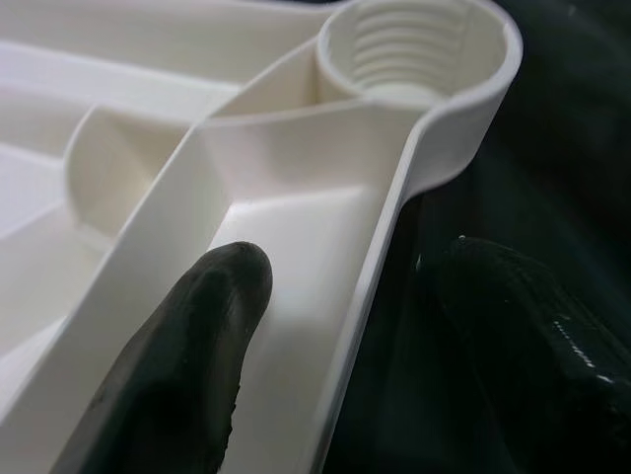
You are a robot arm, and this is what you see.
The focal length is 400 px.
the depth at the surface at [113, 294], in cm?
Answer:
approximately 9.2cm
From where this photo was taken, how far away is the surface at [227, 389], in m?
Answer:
approximately 0.067m
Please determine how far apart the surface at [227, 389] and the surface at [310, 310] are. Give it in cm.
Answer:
approximately 3.8cm
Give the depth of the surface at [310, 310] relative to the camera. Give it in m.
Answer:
approximately 0.102m
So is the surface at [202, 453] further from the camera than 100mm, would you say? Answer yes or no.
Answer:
no
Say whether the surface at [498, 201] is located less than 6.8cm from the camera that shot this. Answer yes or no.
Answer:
no
